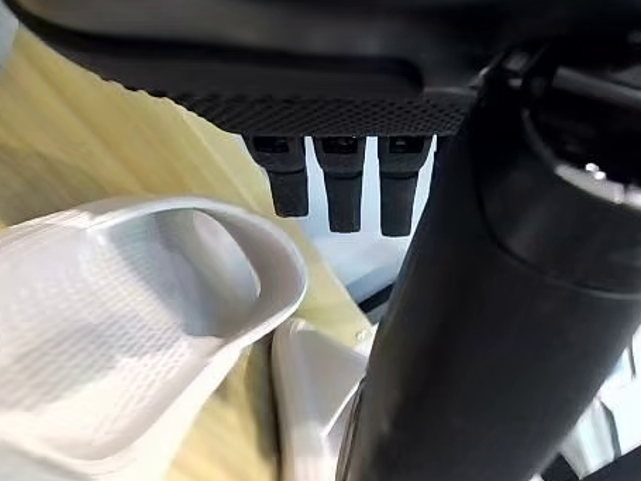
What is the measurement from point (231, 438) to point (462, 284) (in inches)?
8.45

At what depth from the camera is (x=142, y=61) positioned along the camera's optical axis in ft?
0.19

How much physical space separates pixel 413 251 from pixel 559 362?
0.091ft

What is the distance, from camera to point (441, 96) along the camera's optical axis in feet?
0.20

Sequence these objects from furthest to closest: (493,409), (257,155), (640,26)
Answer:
1. (257,155)
2. (493,409)
3. (640,26)

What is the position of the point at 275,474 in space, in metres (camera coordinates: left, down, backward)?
(0.024, 0.134, -0.256)

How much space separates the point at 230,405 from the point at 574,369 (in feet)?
0.73

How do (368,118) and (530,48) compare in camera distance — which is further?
(368,118)

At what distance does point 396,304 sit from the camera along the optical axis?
0.08 m

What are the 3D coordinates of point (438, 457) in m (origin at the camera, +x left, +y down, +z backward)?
(-0.022, 0.040, -0.077)

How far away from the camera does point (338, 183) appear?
0.508 feet

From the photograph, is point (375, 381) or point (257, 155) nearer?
point (375, 381)

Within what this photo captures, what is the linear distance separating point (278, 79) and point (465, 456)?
7.0cm

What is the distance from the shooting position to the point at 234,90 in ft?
0.21

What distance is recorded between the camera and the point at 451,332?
63 millimetres

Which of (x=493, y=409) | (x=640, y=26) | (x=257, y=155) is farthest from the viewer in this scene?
(x=257, y=155)

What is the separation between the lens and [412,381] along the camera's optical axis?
0.239 ft

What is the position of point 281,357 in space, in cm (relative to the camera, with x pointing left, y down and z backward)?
(2.6, 8.2, -31.0)

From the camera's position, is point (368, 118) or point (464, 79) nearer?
point (464, 79)

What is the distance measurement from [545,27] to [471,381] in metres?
0.05

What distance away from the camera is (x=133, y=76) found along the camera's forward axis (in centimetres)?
6.2

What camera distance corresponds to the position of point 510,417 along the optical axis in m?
0.07

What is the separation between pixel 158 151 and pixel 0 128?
11.0 centimetres
